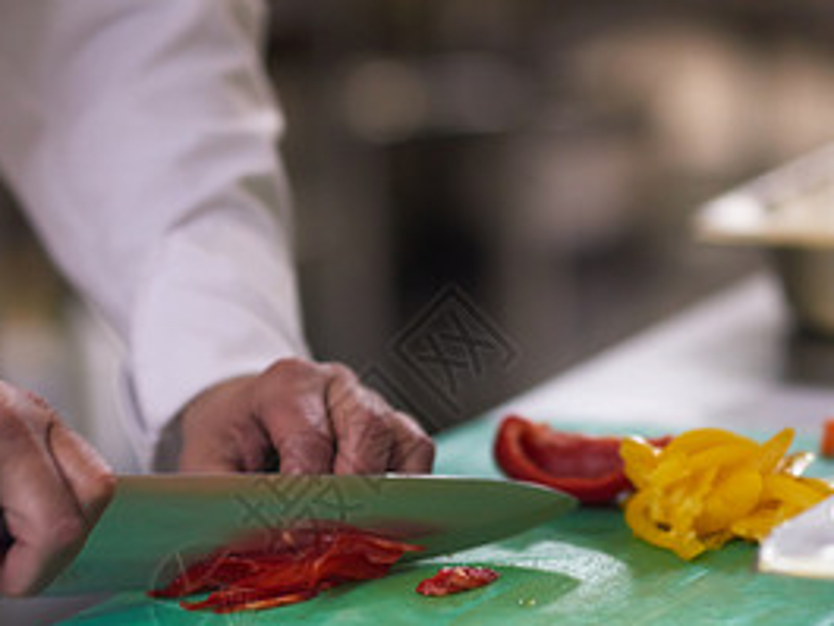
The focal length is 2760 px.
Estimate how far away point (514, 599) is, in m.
1.15
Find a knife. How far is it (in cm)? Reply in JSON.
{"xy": [133, 514], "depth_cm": 113.1}
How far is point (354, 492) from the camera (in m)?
1.17
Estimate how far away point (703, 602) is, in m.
1.13
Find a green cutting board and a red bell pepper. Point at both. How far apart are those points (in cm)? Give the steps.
Green cutting board: pixel (527, 611), depth ~ 112.9 cm
Red bell pepper: pixel (561, 460), depth ~ 129.3 cm
Difference in the image plane ~ 6.8 cm
Depth difference = 129.3 - 112.9 = 16.4 cm
Total distance = sqrt(difference in the image plane**2 + depth difference**2) = sqrt(6.8**2 + 16.4**2) = 17.8 cm
